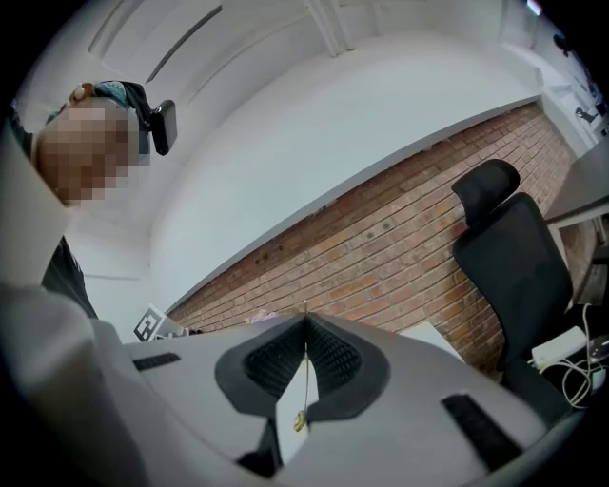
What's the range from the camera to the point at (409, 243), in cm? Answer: roughly 55.9 cm
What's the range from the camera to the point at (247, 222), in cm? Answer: roughly 78.0 cm
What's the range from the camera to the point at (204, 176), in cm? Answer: roughly 116.6 cm
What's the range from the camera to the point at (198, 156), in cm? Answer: roughly 138.2 cm
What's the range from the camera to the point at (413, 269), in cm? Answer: roughly 53.6 cm
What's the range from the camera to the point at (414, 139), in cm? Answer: roughly 46.4 cm
